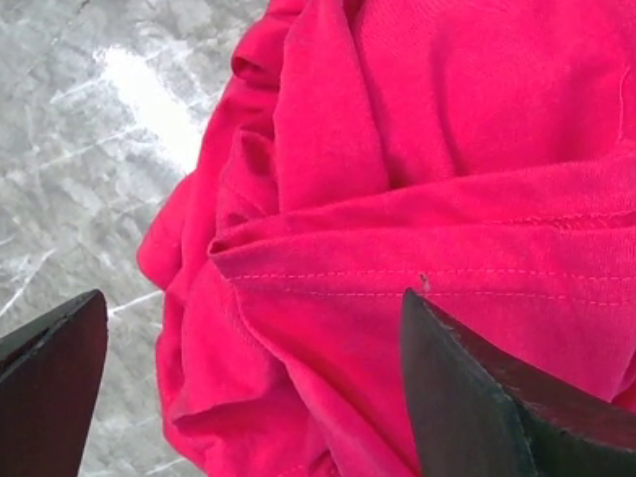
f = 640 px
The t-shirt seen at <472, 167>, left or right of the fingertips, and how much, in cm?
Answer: 6.4 to the right
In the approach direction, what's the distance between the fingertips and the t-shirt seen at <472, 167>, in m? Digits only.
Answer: 0.054
